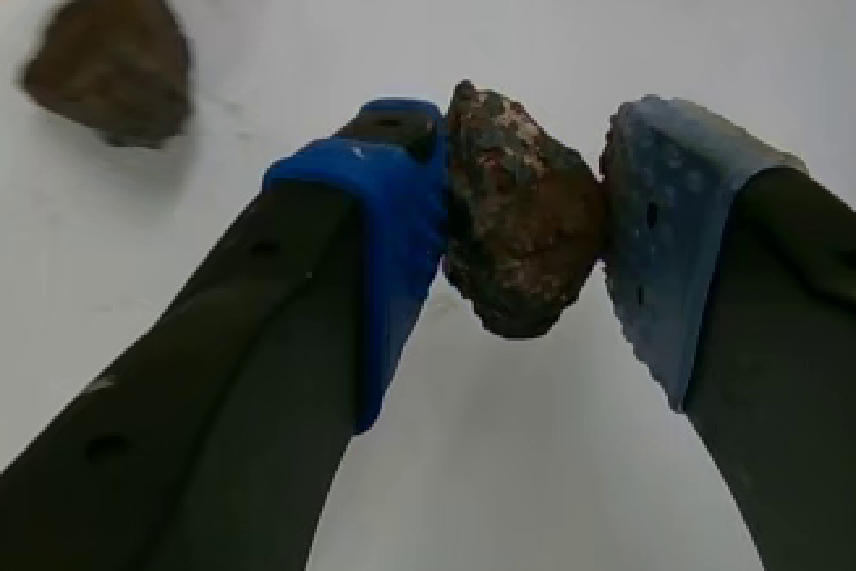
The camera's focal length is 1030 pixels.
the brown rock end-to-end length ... 1.3 inches
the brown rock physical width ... 0.9 inches
